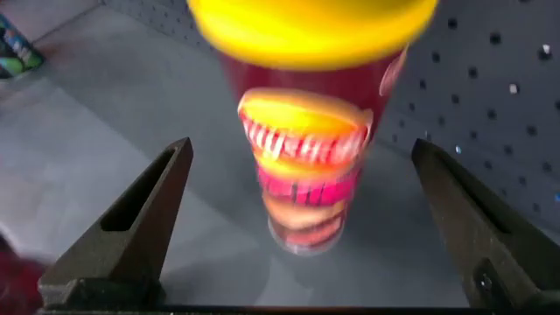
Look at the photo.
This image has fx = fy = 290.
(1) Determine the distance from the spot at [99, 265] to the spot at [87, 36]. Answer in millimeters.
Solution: Around 480 mm.
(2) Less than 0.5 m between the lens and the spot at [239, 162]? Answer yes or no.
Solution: Yes.
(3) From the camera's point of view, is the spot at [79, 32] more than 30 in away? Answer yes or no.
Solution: No.
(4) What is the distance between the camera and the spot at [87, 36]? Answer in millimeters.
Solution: I'd estimate 426 mm.
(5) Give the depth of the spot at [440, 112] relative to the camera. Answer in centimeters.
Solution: The camera is 23.1 cm from the spot at [440, 112].
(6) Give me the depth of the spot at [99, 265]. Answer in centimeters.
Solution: About 6.6 cm.
